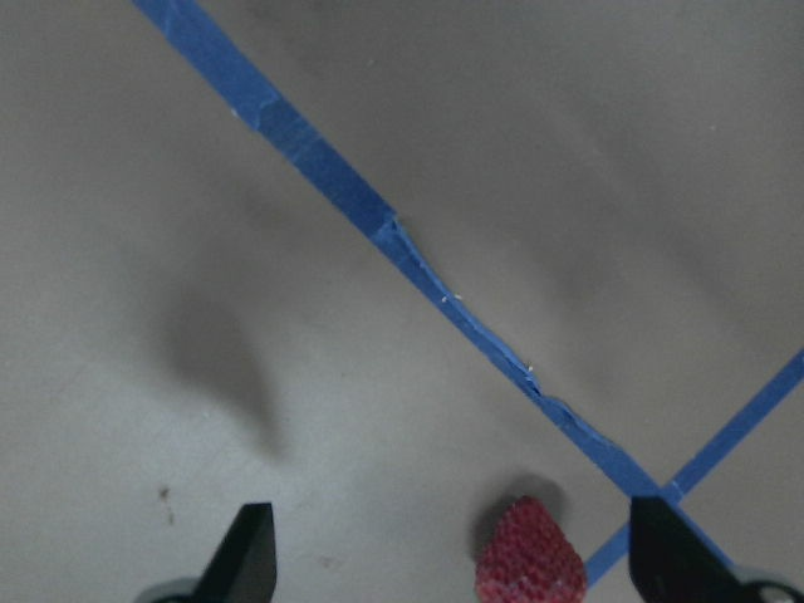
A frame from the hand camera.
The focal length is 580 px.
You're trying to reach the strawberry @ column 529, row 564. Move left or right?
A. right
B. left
A
